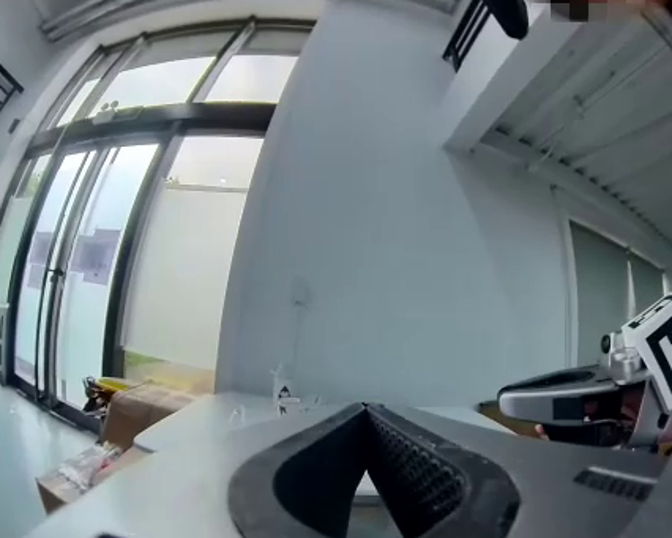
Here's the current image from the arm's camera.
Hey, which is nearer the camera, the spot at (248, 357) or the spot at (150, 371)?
Looks like the spot at (248, 357).
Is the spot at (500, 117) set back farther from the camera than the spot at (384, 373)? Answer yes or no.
yes
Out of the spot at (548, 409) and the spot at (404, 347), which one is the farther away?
That would be the spot at (404, 347).
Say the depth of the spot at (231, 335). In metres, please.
The camera is 1.071 m from the spot at (231, 335).
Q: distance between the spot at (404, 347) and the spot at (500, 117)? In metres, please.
Looks like 1.775 m.
